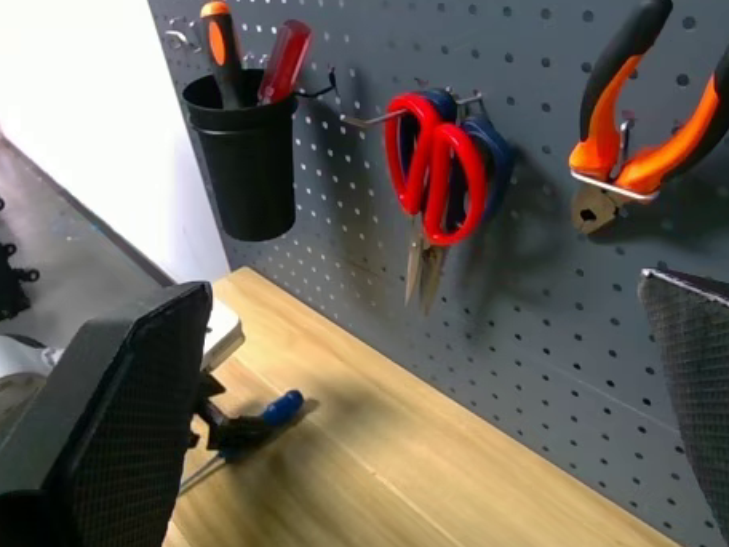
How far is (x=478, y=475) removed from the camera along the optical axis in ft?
1.57

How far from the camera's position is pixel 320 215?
1.979 ft

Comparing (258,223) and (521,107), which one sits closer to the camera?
(521,107)

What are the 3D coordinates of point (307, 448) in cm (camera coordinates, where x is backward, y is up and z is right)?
(-53.6, -14.9, -4.9)

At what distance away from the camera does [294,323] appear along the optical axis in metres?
0.67

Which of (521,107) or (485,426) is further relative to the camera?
(485,426)

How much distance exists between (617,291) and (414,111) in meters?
0.16

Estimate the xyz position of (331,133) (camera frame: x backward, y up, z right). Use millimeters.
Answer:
(-503, 114, -27)

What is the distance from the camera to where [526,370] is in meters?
0.47

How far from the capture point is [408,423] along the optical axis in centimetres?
53.4

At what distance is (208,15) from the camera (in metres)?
0.40

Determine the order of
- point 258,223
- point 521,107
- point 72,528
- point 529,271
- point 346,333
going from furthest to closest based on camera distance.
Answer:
point 346,333 > point 258,223 > point 529,271 > point 521,107 > point 72,528

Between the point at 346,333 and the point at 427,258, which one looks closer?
the point at 427,258

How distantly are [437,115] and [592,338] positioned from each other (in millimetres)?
178

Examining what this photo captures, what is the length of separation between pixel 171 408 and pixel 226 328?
1.225 ft

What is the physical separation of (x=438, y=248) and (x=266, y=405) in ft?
0.86

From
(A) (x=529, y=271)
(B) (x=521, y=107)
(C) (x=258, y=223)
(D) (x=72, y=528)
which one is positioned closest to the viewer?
(D) (x=72, y=528)

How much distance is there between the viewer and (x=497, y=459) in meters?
0.48

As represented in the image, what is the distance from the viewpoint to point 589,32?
0.29m

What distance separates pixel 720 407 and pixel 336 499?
44.1cm

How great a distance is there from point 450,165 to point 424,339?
252 mm

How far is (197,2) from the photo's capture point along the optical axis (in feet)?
1.83

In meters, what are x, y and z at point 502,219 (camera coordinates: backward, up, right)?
(-0.402, 0.035, 0.089)
